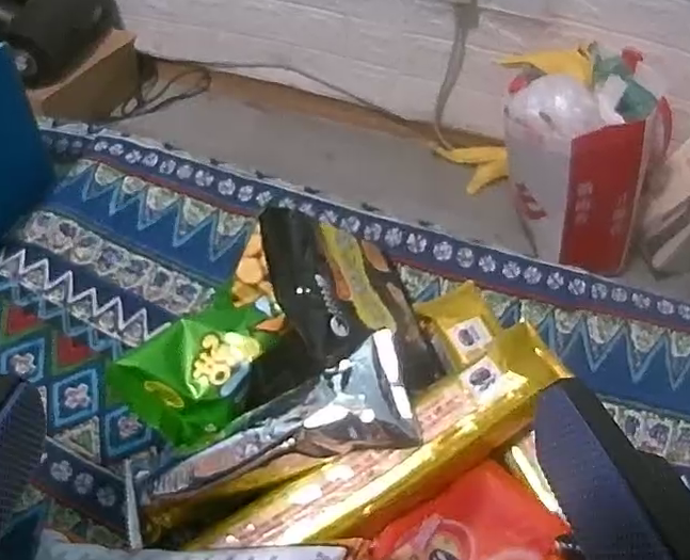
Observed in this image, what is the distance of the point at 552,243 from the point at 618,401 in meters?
0.479

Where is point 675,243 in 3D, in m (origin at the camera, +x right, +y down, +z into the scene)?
(0.450, -0.039, 0.814)

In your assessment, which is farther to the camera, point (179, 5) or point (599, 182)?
point (179, 5)

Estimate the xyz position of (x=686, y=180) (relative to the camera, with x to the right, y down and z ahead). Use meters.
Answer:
(0.455, -0.120, 0.783)

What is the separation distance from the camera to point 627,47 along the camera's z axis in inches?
30.37

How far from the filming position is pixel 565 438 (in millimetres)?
102

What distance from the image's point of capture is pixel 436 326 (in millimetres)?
343

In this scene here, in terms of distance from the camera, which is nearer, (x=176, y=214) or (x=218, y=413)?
(x=218, y=413)

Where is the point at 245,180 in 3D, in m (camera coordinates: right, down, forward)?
(-0.063, -0.063, 0.413)

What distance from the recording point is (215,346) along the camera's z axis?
11.92 inches

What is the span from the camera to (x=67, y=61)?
93.6 cm

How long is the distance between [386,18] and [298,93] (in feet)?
0.729

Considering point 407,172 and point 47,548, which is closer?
point 47,548

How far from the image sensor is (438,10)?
0.855 m

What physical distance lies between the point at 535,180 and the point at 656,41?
27.2 centimetres

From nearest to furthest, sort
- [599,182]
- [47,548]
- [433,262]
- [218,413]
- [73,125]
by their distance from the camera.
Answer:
[47,548]
[218,413]
[433,262]
[73,125]
[599,182]

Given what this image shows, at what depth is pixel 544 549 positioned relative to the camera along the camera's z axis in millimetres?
259

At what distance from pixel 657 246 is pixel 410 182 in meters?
0.377

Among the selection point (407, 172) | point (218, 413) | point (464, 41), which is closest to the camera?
point (218, 413)

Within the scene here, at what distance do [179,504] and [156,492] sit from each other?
13mm

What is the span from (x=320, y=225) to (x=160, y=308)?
0.115 m

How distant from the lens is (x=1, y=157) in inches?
14.38

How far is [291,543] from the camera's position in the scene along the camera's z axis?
257 millimetres
